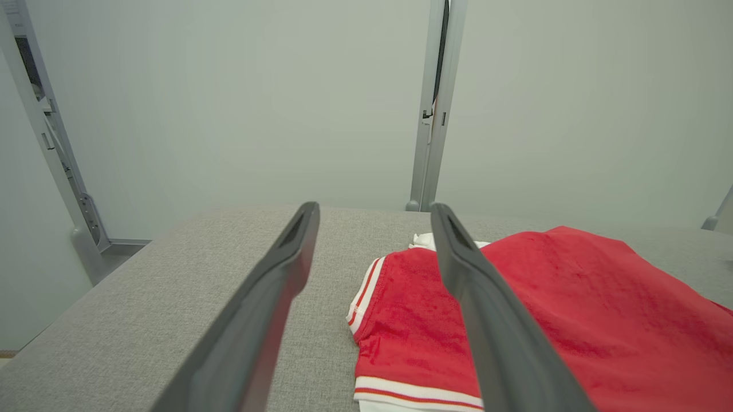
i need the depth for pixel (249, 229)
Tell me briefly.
Relative to the camera, pixel (249, 229) sits at a depth of 43.3 centimetres.

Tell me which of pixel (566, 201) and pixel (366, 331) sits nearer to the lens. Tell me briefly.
Between pixel (566, 201) and pixel (366, 331), the lens is nearest to pixel (366, 331).

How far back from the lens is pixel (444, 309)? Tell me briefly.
The camera sees pixel (444, 309) at a depth of 25.9 centimetres.

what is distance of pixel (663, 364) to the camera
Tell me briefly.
The estimated depth of pixel (663, 364) from the camera is 23.3 centimetres.

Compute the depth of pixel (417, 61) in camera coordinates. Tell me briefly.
The distance from the camera to pixel (417, 61) is 69.3 centimetres.

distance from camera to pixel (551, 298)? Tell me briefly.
Relative to the camera, pixel (551, 298) sits at a depth of 29.3 centimetres.

